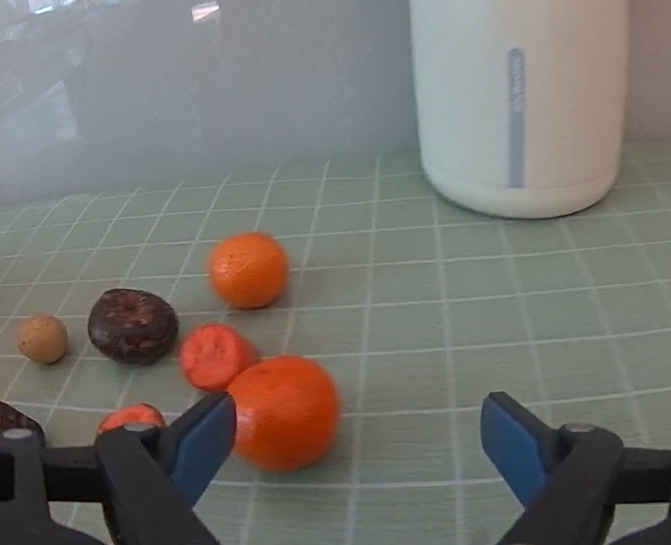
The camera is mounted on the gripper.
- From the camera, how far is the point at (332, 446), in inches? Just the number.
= 8.2
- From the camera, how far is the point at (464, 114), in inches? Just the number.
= 11.6
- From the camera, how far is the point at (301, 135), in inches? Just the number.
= 17.4
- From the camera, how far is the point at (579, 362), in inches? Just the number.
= 8.7
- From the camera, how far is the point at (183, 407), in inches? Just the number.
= 9.3
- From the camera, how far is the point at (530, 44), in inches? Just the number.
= 10.0
